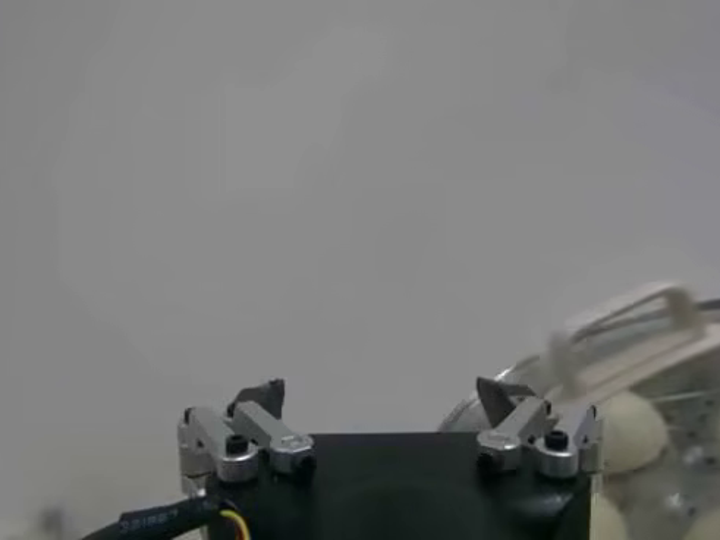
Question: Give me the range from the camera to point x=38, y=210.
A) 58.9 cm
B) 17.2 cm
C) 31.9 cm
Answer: A) 58.9 cm

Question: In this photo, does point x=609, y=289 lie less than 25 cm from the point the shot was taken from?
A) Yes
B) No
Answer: B) No

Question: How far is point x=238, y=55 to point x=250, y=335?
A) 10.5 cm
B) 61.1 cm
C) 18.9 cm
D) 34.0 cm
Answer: D) 34.0 cm

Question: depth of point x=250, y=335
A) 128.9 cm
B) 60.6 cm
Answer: B) 60.6 cm

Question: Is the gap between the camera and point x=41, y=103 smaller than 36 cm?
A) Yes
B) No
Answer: B) No

